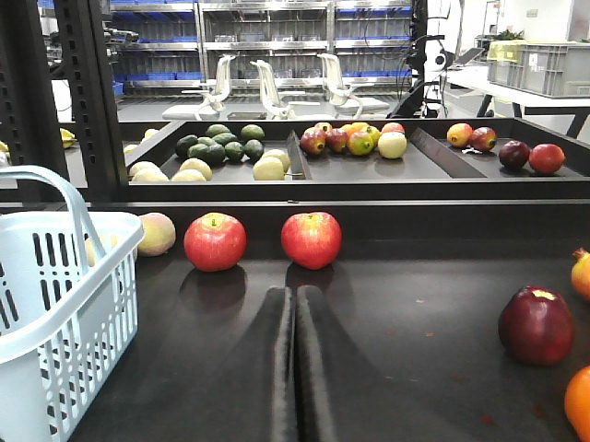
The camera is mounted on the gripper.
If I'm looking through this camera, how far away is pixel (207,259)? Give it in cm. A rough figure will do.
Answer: 70
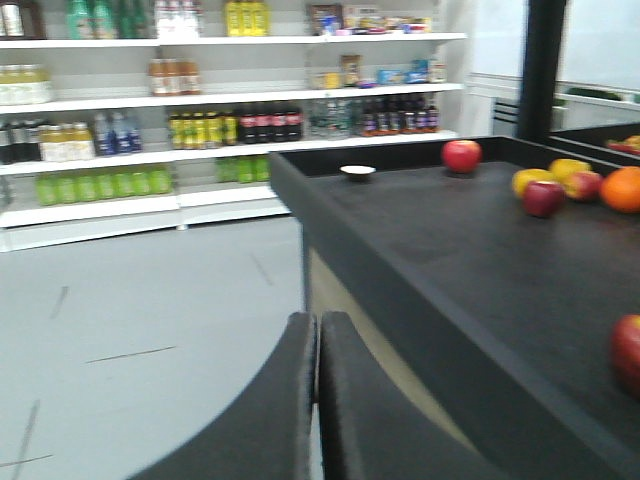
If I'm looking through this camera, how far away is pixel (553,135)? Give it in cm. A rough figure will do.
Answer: 148
